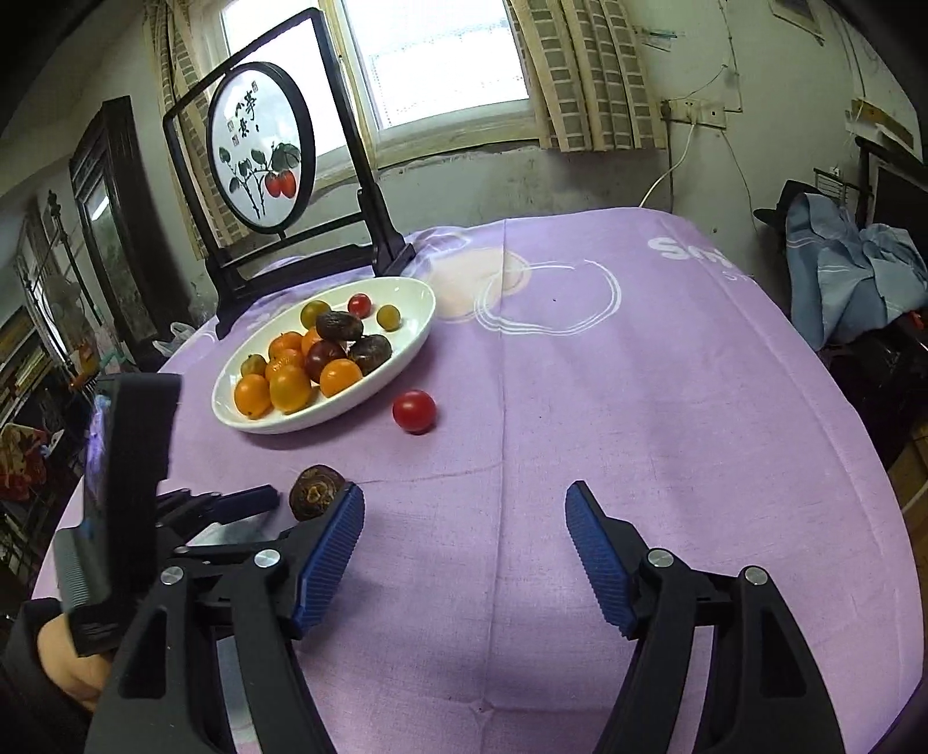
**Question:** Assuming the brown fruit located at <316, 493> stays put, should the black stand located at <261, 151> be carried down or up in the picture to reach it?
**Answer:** down

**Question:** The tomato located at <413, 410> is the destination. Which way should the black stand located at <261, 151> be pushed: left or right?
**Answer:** right

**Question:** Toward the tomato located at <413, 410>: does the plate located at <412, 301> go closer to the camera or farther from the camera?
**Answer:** closer

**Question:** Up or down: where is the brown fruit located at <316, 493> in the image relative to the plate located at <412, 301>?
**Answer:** down

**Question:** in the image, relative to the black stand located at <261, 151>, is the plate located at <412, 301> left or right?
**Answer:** right

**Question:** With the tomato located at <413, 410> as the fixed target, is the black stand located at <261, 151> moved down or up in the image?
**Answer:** down

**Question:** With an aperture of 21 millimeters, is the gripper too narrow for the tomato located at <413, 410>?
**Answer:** yes

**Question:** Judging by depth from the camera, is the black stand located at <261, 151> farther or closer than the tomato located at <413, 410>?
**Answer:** farther

